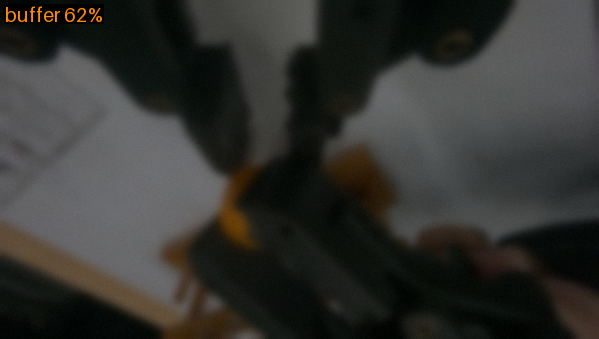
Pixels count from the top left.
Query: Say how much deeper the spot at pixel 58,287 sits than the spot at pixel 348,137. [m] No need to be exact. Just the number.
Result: 1.26
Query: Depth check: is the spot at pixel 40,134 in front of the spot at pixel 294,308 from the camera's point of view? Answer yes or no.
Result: No.
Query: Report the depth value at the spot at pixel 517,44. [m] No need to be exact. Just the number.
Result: 0.20
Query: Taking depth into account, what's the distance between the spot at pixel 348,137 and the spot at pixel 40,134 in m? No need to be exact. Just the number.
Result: 0.21
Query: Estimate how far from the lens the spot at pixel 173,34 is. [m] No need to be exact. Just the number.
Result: 0.07
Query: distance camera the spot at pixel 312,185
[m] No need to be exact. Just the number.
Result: 0.07
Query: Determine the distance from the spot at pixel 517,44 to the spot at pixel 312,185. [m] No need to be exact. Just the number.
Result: 0.21
